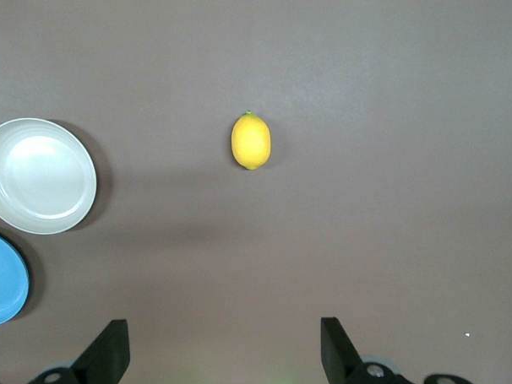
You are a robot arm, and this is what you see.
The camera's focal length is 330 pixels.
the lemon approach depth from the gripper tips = 13.9 in.
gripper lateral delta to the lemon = Right 0.8 in.
